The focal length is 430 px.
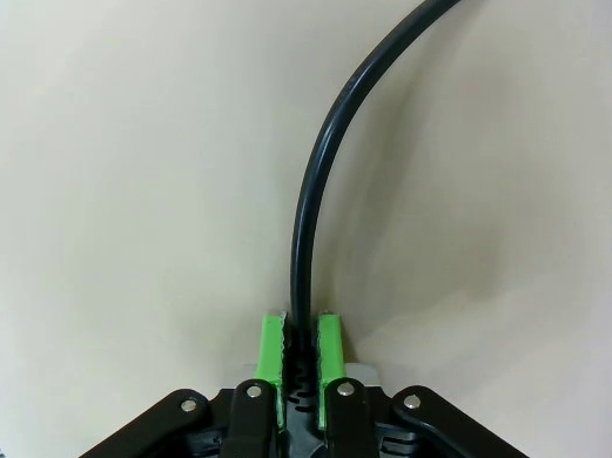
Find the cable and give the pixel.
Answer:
(320, 148)

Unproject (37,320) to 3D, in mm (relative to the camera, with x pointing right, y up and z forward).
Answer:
(-132, -45, 178)

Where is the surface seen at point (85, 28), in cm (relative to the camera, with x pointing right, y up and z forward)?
(-8.3, 7.6, 13.3)

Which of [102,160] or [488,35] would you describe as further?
[102,160]

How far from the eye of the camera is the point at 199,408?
0.096 m

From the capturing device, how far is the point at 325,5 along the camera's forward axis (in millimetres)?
124

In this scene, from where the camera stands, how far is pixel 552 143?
127mm

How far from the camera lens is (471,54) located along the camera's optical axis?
12.2 cm

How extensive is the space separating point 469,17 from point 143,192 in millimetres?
130

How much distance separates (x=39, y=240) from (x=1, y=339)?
7.9 centimetres

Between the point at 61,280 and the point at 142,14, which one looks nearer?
the point at 142,14

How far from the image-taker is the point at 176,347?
6.71 inches

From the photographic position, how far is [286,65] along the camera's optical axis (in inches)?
5.16

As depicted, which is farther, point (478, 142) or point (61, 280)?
point (61, 280)

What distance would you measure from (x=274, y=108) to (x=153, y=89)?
44 millimetres

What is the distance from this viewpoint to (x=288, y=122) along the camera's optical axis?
5.39 inches

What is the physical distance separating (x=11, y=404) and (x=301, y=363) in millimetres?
205

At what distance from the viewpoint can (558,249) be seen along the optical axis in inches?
5.42
